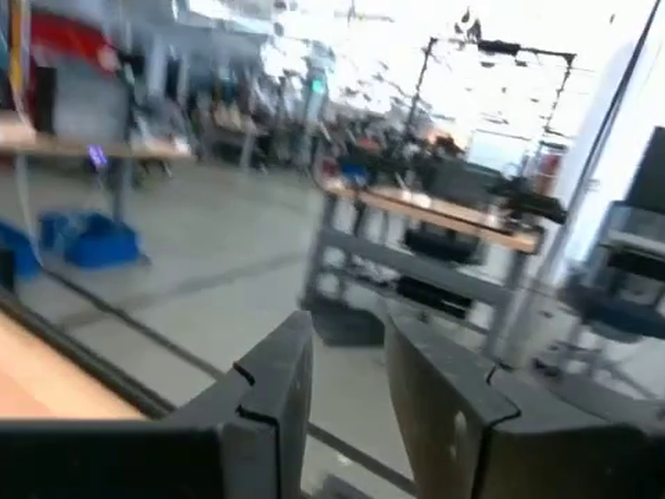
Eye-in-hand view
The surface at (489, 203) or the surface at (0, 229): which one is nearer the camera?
the surface at (0, 229)
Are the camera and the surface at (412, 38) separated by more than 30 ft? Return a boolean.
false
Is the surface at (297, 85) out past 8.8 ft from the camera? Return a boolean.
true
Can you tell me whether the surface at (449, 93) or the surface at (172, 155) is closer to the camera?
the surface at (172, 155)
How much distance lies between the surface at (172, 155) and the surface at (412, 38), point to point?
10.7 ft
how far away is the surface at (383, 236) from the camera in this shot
10.7 ft
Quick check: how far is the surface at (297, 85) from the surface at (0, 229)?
13.8 ft
